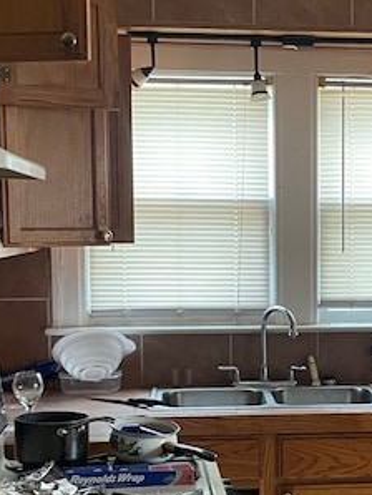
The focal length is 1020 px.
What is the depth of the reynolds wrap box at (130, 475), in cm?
245.3
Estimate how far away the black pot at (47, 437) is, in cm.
256.4
